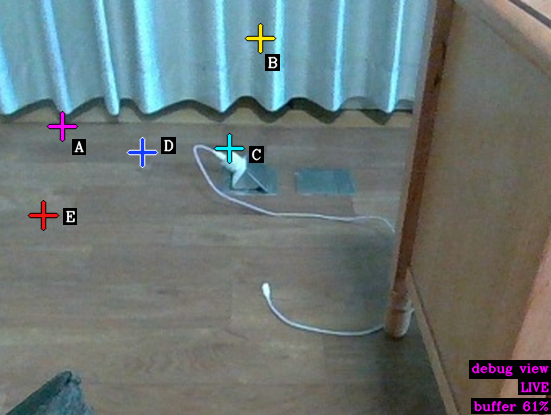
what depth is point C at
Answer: 157 cm
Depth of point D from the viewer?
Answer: 153 cm
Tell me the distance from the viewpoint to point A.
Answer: 166 cm
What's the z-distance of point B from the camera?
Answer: 166 cm
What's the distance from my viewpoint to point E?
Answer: 126 cm
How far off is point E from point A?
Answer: 46 cm
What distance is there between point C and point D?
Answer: 21 cm
